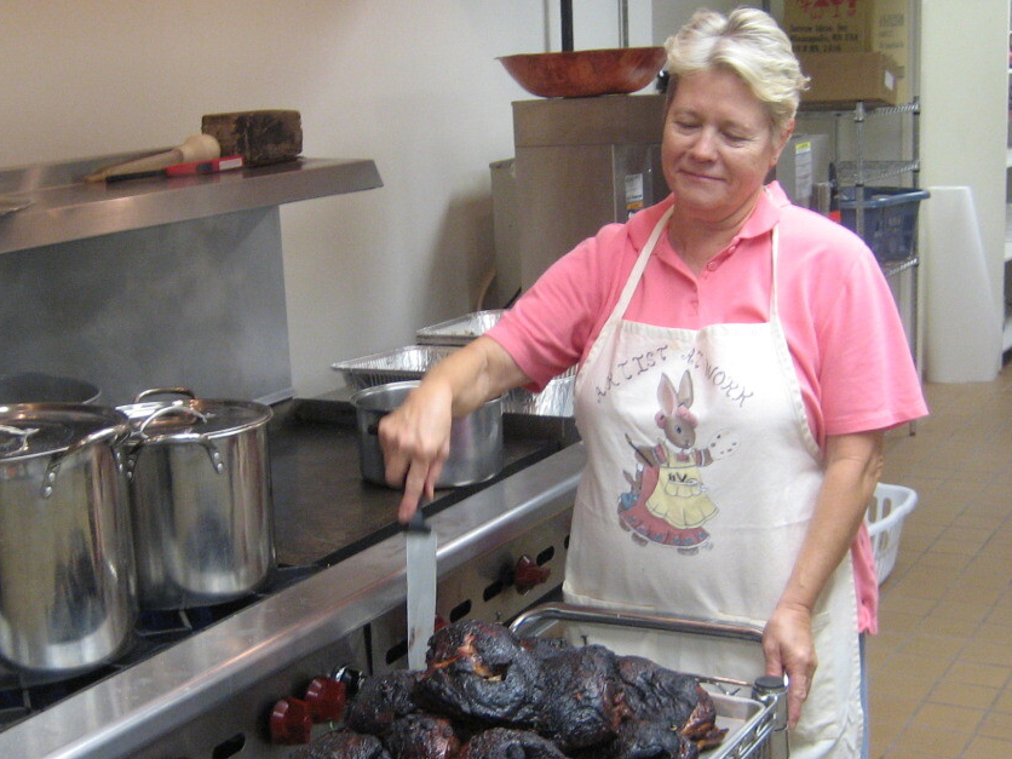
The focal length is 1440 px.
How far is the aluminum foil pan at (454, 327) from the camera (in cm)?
298.6
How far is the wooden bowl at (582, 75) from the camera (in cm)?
320.3
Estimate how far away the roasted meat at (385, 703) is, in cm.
148.3
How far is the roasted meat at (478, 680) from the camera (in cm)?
145.1
